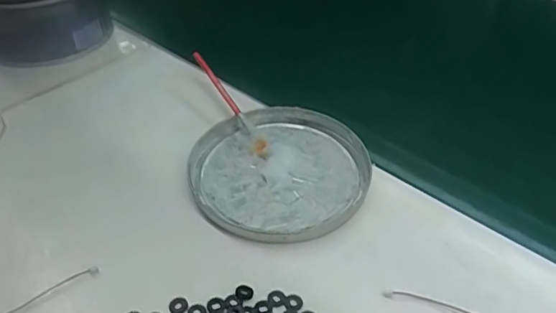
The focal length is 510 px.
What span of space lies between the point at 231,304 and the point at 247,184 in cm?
10.1

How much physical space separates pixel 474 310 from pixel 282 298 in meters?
0.111

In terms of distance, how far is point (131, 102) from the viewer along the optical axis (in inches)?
17.09

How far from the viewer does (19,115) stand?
16.29 inches

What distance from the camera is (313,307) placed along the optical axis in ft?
0.959

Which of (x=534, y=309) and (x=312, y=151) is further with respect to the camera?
(x=312, y=151)

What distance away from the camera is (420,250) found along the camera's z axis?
1.057 ft

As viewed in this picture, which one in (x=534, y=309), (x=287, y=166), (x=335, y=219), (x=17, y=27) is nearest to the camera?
(x=534, y=309)

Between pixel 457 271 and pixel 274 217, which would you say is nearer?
pixel 457 271

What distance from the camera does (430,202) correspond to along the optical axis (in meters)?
0.355

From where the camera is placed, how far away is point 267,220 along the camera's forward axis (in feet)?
1.122

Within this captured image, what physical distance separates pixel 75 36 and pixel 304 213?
0.331 metres

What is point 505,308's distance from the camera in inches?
11.59

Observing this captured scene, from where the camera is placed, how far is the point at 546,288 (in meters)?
0.305

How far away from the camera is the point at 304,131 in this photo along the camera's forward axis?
0.413 metres

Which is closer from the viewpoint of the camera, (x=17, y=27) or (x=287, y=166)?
(x=287, y=166)

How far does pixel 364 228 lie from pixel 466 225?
7.0 centimetres

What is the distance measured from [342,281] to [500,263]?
0.102 meters

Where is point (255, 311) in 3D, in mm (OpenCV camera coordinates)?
(-13, 89, 289)

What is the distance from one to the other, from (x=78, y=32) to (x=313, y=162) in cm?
29.8

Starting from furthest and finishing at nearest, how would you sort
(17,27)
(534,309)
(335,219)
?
(17,27) → (335,219) → (534,309)

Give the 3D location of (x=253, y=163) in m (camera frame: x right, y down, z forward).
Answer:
(-0.018, 0.005, 0.383)

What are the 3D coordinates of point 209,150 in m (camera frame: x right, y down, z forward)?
(-0.053, -0.005, 0.393)
